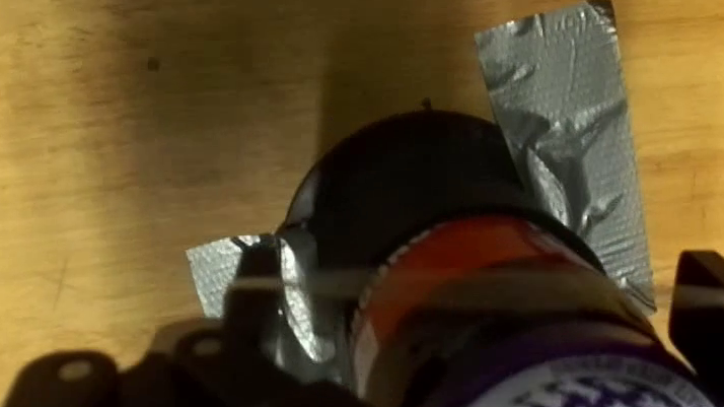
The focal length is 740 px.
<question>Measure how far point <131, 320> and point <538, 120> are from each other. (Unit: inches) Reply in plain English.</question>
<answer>They're about 6.4 inches apart.</answer>
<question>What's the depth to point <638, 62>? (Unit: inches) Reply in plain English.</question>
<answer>I'd say 10.4 inches.</answer>
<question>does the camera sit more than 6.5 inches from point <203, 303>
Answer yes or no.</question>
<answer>yes</answer>
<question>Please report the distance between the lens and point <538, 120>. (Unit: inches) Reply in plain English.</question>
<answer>It's 10.4 inches away.</answer>
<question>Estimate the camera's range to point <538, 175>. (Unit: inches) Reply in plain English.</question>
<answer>Approximately 10.7 inches.</answer>
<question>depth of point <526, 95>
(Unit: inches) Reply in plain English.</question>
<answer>The depth is 10.3 inches.</answer>
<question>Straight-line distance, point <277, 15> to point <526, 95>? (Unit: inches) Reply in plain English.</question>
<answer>roughly 3.6 inches</answer>
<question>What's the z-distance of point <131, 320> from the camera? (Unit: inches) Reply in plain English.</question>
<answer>Its depth is about 10.6 inches.</answer>
